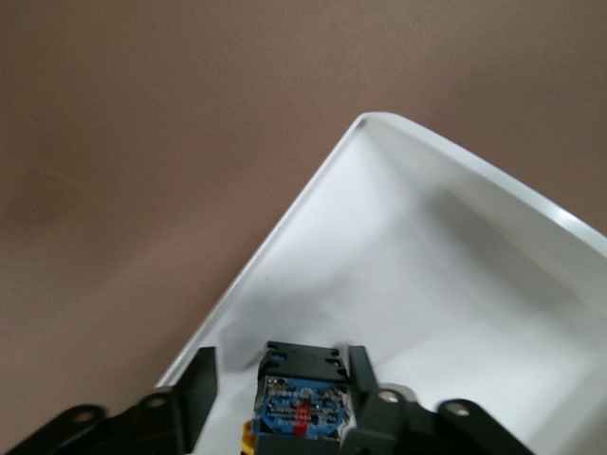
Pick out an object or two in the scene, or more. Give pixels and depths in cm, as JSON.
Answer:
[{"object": "white drawer tray", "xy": [426, 247], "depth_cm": 16.3}, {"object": "button", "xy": [304, 402], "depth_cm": 14.1}]

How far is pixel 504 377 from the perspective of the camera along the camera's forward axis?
0.596 ft

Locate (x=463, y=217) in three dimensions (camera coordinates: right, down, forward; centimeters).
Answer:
(6.6, -0.5, 15.3)

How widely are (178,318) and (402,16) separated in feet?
1.001

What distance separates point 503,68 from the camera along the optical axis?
293 mm

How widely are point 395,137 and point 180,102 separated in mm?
203

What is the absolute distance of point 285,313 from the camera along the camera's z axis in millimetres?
166

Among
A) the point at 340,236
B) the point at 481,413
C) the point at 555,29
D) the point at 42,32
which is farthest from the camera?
the point at 555,29

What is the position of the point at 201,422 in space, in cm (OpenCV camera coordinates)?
(-3.8, 7.1, 13.4)

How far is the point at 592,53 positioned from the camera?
29.5cm

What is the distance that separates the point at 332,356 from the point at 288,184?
0.170m

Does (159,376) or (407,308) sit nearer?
(407,308)

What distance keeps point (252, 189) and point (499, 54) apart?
0.738 feet

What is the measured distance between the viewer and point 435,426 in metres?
0.105

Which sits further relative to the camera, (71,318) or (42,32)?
(71,318)

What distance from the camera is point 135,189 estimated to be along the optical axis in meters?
0.293

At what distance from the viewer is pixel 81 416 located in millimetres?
103

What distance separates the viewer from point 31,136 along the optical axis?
28.1 centimetres
